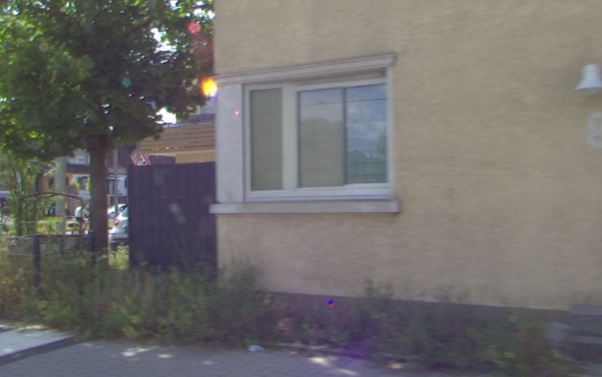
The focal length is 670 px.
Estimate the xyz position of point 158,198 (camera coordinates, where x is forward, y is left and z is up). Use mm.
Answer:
(8542, 1828, -123)

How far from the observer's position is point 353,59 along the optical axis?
274 inches

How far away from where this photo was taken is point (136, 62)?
1055 centimetres

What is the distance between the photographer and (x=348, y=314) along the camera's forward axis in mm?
6405

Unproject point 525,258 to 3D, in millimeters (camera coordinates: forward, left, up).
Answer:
(6218, -2052, -619)

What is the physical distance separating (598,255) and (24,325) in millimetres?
5849

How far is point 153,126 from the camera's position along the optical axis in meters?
10.4

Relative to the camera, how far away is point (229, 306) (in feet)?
22.0

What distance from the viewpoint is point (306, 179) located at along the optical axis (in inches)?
299

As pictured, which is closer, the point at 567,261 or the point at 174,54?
the point at 567,261

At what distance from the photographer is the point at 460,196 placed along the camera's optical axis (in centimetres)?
651

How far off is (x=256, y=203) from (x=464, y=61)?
8.88 feet

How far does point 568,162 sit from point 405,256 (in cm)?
174

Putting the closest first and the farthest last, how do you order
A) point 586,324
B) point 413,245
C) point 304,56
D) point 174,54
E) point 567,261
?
point 586,324
point 567,261
point 413,245
point 304,56
point 174,54

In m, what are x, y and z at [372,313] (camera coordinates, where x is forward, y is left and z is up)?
(5.97, -0.63, -1.07)

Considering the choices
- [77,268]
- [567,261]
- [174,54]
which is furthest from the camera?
[174,54]

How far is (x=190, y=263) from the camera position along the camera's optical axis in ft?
25.8

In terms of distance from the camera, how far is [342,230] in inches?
277

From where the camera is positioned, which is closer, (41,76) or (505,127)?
(505,127)

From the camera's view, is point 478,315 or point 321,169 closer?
point 478,315

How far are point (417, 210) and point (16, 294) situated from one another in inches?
192

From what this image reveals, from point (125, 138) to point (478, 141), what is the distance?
7.23 metres

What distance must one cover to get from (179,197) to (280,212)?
171 centimetres
